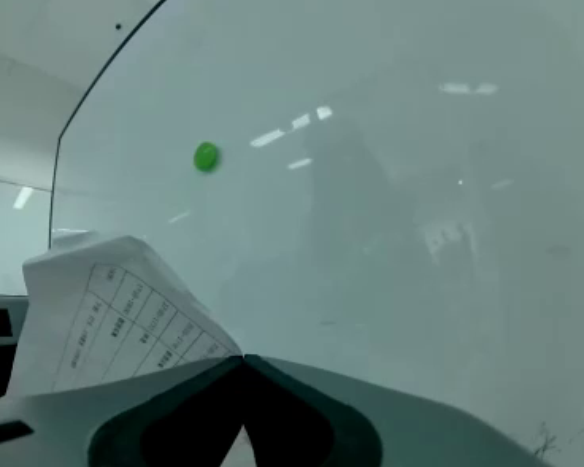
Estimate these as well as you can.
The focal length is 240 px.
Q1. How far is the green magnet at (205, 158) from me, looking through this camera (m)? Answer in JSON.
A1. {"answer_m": 0.223}

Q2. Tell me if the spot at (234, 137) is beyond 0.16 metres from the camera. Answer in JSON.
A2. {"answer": true}

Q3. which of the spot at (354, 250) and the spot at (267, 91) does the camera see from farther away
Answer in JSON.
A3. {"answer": "spot at (267, 91)"}

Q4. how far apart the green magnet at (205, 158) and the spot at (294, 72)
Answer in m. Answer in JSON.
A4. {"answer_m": 0.117}

